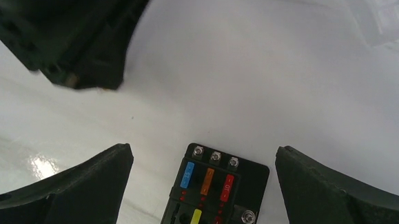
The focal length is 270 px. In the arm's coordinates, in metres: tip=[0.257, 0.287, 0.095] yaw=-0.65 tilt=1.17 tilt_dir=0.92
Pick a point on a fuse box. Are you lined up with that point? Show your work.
Fuse box: at (213, 216)
Spot straight below the gripper: (202, 164)
Gap right in the picture ≈ 0.008 m
Gap up in the picture ≈ -0.037 m
Picture right, in the arm's axes = (cos(yaw), sin(yaw)) = (cos(-0.65), sin(-0.65)) = (0.796, -0.605)
Picture up, in the arm's axes = (-sin(yaw), cos(yaw)) = (0.605, 0.796)
Move = gap right × picture right + gap up × picture up = 0.008 × (0.796, -0.605) + (-0.037) × (0.605, 0.796) = (-0.016, -0.034) m
Goal = tip + move = (0.257, 0.287) + (-0.016, -0.034) = (0.241, 0.253) m
Distance to move = √((-0.016)² + (-0.034)²) = 0.038 m
Lined up (within 0.02 m)? 0.038 ≥ 0.02, so no
